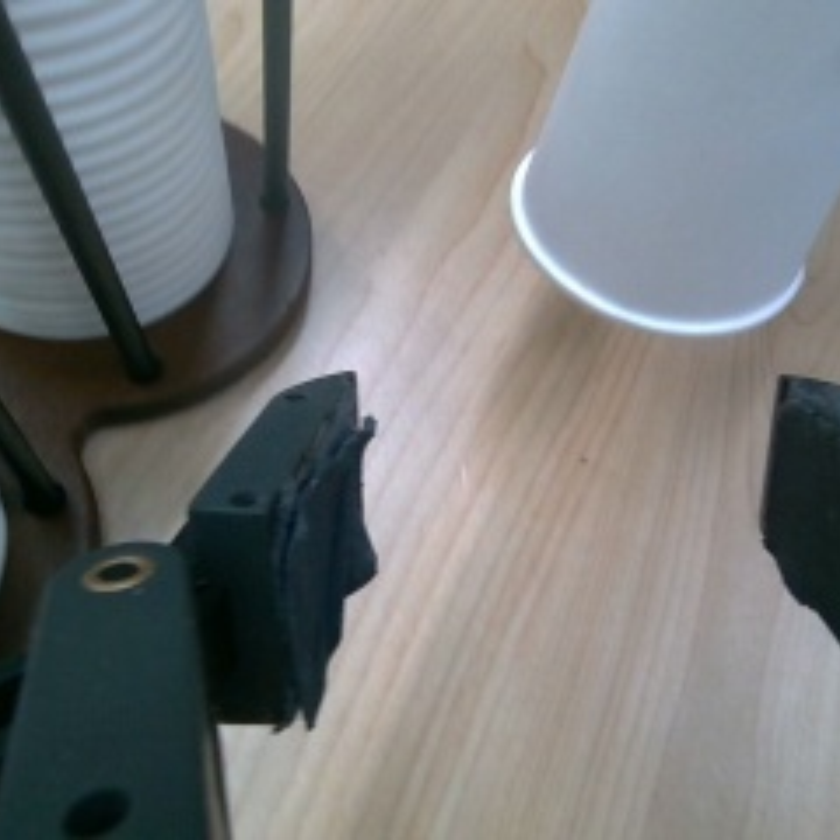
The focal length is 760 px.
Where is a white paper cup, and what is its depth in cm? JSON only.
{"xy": [722, 96], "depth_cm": 14.2}
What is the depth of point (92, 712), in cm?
5.2
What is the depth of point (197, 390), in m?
0.187
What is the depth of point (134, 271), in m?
0.172
